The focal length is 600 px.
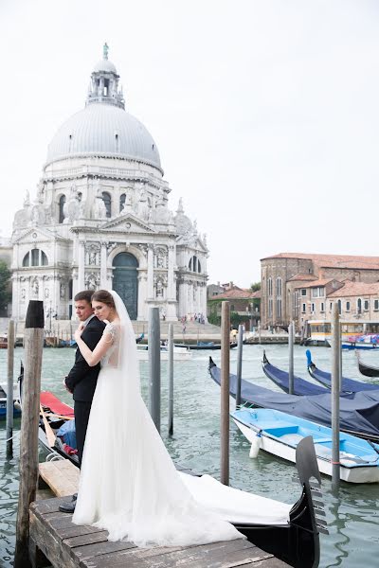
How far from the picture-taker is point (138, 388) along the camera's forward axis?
3332mm

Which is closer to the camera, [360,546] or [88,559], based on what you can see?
[88,559]

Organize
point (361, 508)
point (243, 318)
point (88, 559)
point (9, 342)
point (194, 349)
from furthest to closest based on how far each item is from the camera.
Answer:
point (243, 318) → point (194, 349) → point (9, 342) → point (361, 508) → point (88, 559)

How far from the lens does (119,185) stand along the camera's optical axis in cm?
3947

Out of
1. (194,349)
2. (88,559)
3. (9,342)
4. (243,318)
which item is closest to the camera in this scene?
(88,559)

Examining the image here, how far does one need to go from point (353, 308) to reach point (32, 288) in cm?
2068

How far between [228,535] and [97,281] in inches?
1267

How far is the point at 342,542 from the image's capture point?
4617mm

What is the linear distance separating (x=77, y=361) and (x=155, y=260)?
32548 mm

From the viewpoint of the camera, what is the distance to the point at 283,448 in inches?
266

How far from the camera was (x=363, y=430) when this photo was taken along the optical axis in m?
6.96

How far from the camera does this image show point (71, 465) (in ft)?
15.4

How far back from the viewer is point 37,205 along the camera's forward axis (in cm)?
3859

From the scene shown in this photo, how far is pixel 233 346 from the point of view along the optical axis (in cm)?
2928

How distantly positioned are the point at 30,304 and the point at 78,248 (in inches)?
1236

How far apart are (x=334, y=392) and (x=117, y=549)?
11.8 ft

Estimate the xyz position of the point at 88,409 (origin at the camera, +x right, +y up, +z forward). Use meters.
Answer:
(-0.58, -0.72, 3.42)

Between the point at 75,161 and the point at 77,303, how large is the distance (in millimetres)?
38420

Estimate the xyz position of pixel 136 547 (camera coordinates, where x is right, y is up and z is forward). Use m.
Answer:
(-0.26, -1.29, 2.92)

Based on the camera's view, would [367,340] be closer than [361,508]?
No

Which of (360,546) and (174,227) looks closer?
(360,546)

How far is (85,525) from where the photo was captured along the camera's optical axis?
3.22m

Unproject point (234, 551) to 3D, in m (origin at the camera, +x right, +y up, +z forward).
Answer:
(0.22, -1.28, 2.85)
